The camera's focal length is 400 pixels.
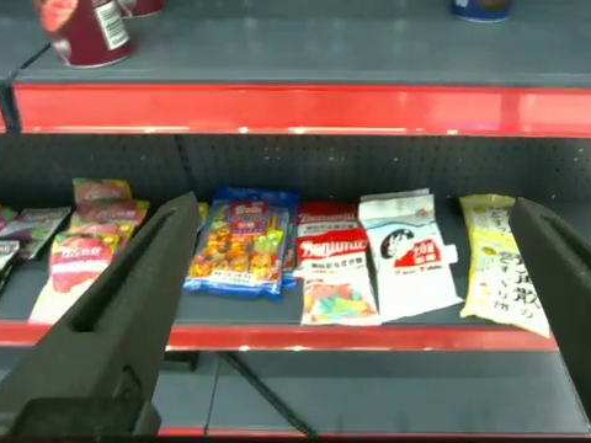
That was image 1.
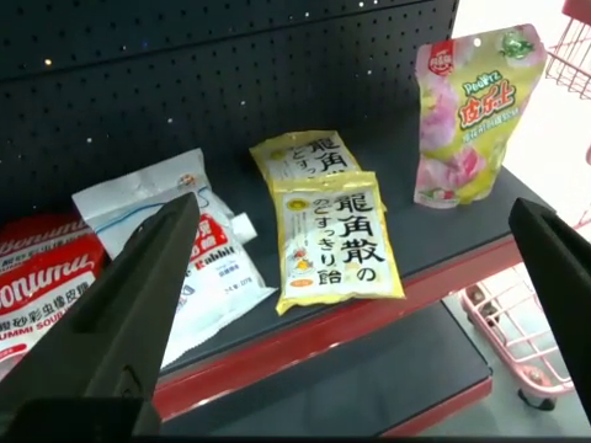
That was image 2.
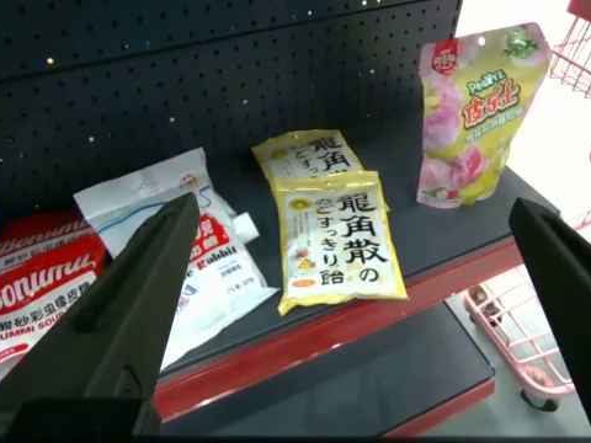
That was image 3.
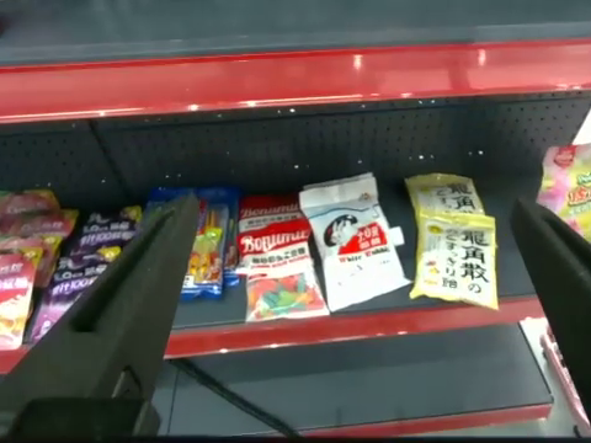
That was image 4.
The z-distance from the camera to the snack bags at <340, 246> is 25.7 in.
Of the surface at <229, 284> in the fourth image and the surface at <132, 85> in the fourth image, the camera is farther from the surface at <229, 284> in the fourth image.
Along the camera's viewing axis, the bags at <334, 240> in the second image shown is 17.7 in out.
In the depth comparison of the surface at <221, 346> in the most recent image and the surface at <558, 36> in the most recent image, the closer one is the surface at <558, 36> in the most recent image.
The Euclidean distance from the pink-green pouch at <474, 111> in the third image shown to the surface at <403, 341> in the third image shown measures 20.4 in.
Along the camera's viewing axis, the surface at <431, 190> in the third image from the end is 19.6 in out.
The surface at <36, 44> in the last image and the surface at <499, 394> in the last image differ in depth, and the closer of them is the surface at <36, 44> in the last image.
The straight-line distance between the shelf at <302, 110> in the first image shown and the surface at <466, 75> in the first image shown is 5.5 in.
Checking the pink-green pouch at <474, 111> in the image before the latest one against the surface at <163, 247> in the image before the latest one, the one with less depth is the surface at <163, 247> in the image before the latest one.
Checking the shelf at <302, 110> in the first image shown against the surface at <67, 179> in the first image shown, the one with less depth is the shelf at <302, 110> in the first image shown.
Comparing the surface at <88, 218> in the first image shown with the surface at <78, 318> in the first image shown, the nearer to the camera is the surface at <78, 318> in the first image shown.
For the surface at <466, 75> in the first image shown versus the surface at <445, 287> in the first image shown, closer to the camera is the surface at <466, 75> in the first image shown.
